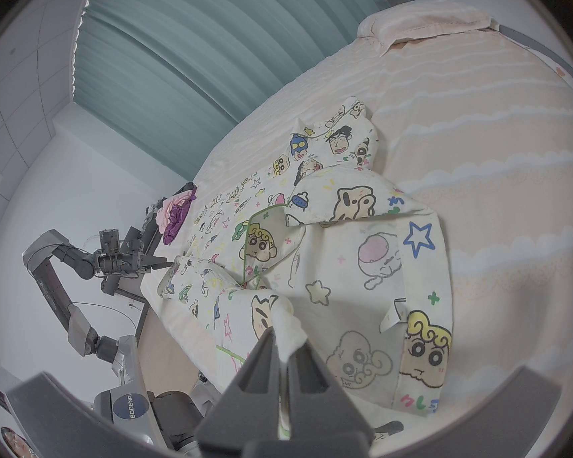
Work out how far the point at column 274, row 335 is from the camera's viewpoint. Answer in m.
0.074 m

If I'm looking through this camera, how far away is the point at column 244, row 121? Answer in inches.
45.7 in

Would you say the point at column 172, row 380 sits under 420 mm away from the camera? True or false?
false

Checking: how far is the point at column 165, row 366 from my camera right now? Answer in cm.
111.9 cm

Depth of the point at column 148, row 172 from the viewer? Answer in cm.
213.2 cm

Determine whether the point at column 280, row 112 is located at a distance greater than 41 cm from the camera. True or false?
true

